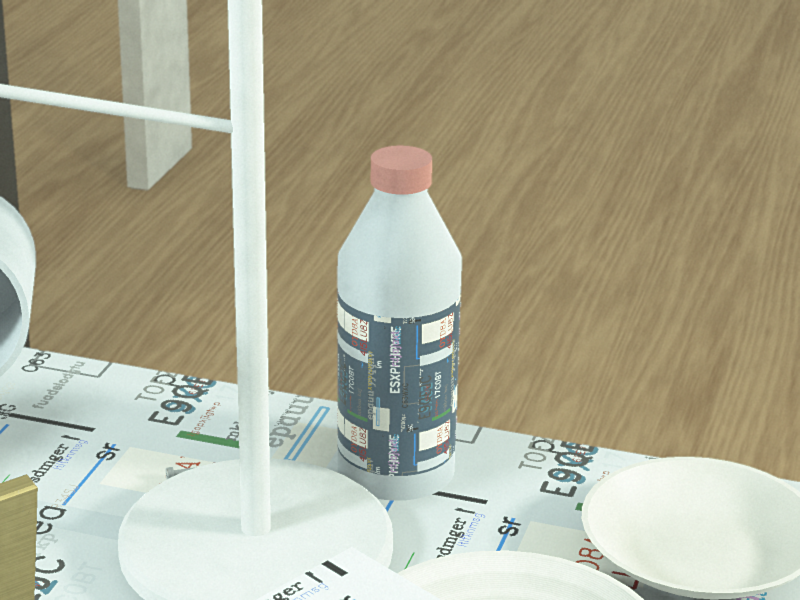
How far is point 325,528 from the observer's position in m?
0.978

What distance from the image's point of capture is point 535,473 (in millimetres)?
1052

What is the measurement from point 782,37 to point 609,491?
2.549 m

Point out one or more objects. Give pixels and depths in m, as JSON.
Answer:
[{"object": "bottle", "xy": [398, 335], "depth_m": 0.982}]

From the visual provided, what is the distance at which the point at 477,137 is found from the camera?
9.891 feet

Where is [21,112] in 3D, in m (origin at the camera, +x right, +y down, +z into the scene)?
(-0.587, -0.291, 3.074)

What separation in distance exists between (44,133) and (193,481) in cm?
206.3

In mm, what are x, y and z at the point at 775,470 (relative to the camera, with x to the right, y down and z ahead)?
(415, 188, 2189)

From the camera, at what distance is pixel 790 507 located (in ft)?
3.273

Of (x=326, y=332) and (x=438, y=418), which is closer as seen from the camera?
(x=438, y=418)

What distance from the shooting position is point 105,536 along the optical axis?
994 millimetres

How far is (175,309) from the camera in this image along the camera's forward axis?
2.503m

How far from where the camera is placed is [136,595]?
95.0cm

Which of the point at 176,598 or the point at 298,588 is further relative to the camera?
the point at 176,598

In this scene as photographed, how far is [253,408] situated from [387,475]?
11.0 cm

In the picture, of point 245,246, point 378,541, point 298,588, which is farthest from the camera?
point 378,541

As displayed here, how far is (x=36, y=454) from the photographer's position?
1061 mm

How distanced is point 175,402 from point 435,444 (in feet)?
0.564
